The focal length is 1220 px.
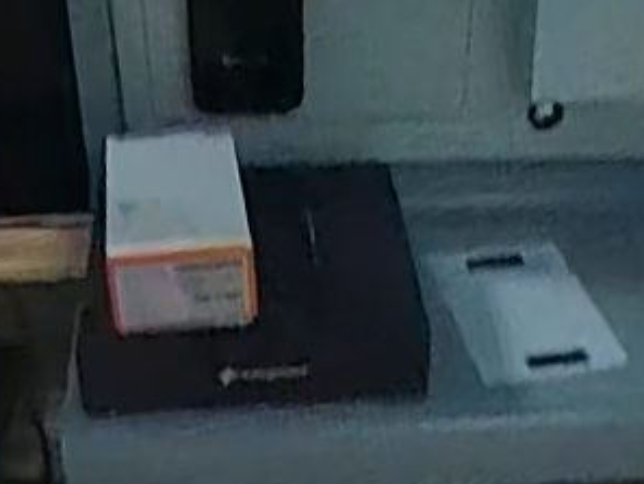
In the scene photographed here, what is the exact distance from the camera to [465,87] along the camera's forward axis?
86.4 centimetres

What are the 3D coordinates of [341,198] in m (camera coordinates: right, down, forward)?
(0.014, -0.031, 0.865)

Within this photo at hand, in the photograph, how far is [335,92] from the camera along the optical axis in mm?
842

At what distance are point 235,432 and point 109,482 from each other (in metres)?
0.086

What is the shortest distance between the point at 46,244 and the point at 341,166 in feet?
0.788

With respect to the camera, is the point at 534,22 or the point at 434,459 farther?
the point at 534,22

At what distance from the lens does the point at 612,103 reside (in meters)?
0.858

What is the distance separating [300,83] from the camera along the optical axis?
2.753 feet

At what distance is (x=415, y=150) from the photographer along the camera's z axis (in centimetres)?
88.2

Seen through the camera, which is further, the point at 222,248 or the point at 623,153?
the point at 623,153

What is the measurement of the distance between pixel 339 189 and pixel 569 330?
0.655ft

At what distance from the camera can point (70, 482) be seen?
0.742 metres

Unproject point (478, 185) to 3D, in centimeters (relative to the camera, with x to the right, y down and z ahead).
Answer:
(11.6, -4.2, 90.2)

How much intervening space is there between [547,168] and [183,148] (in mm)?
277

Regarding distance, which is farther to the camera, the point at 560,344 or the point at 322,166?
the point at 322,166

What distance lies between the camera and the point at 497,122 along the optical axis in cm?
87.5

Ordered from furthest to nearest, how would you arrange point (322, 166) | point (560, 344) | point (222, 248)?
point (322, 166)
point (560, 344)
point (222, 248)

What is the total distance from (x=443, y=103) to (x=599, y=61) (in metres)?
0.113

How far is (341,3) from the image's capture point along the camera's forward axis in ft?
2.689

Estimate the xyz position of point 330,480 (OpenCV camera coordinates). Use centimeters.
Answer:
(0.5, 14.2, 72.9)

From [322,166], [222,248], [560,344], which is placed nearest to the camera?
[222,248]

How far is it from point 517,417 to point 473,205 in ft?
0.719

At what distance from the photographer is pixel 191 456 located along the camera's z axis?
2.348 feet
